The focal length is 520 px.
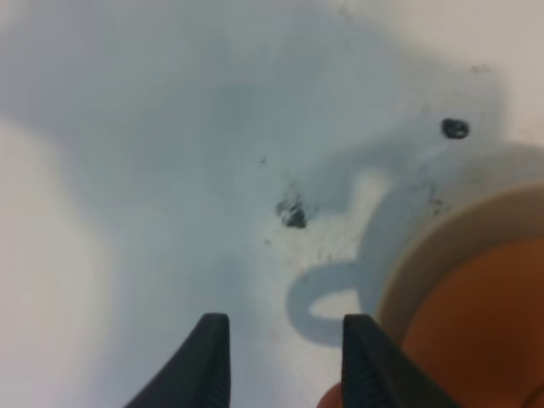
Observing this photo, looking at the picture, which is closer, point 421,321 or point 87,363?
point 421,321

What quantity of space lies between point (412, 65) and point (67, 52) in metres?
0.111

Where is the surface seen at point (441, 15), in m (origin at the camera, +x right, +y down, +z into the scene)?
(0.050, -0.055, 0.153)

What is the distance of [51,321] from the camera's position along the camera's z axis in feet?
0.646

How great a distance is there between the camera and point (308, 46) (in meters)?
0.160

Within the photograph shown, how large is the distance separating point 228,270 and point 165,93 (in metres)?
0.064

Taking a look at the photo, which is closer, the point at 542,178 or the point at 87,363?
the point at 542,178

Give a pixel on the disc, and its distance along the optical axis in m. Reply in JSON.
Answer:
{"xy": [425, 256], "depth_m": 0.169}

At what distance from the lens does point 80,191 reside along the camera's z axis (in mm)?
182

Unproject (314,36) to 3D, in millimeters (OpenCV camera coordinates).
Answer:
(13, -51, 159)

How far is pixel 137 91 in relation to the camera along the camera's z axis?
0.171m

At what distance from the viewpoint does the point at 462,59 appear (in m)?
0.155

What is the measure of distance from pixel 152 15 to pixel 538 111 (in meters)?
0.122

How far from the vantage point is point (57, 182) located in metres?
0.183

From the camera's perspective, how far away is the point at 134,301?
19.0 cm

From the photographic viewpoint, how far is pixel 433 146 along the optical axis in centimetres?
16.2

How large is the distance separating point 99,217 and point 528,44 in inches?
5.85
